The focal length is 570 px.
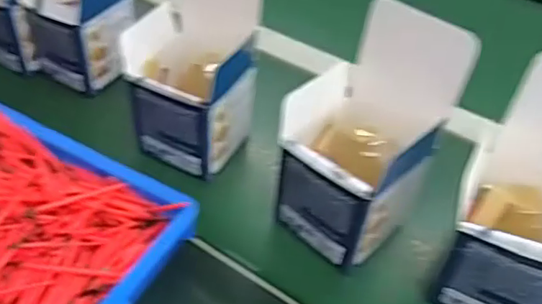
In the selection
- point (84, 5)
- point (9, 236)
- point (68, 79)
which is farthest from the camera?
point (68, 79)

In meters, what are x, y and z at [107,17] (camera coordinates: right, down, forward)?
(-0.168, -0.139, 0.571)

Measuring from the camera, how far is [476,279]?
1.353ft

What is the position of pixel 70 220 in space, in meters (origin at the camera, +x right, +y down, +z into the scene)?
(-0.154, 0.052, 0.422)

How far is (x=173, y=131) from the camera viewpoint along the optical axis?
1.644 feet

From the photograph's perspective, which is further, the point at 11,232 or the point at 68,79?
the point at 68,79

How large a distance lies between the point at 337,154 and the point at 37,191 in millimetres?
243

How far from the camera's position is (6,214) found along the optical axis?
0.41m

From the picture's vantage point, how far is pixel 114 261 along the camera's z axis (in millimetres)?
417

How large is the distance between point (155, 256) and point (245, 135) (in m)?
0.19

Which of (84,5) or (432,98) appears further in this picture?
(84,5)

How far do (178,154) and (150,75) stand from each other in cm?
7.7

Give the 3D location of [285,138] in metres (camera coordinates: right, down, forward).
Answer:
(0.010, -0.010, 0.436)

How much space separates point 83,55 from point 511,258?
0.42 m

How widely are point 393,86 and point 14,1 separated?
0.39 meters

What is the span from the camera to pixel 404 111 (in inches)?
16.67

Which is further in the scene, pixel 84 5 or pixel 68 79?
pixel 68 79

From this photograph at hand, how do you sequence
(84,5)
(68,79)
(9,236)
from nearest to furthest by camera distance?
(9,236)
(84,5)
(68,79)

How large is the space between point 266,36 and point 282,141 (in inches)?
10.51

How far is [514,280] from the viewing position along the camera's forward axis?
398 millimetres

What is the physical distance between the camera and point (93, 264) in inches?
16.08

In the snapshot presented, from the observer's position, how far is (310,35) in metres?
0.98

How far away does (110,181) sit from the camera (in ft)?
1.49
